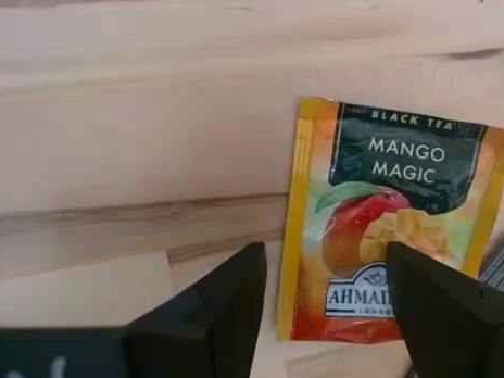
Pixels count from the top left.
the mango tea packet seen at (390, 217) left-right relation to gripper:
Right.
